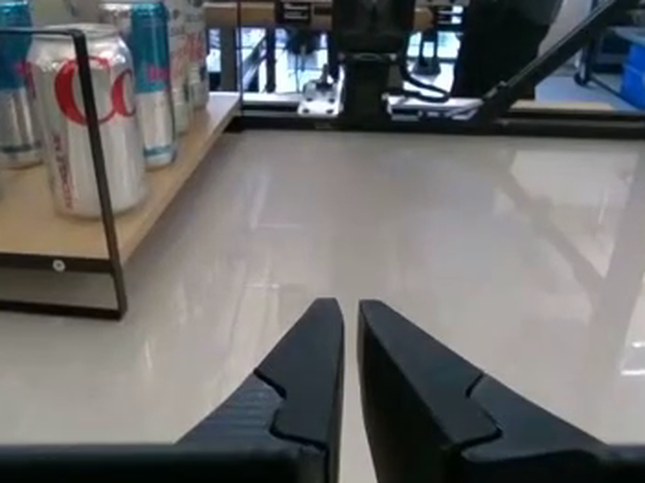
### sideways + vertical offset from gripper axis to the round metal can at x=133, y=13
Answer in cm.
You'd move 13.1 cm left and 5.1 cm up.

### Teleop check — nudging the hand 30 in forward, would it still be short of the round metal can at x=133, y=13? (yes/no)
no

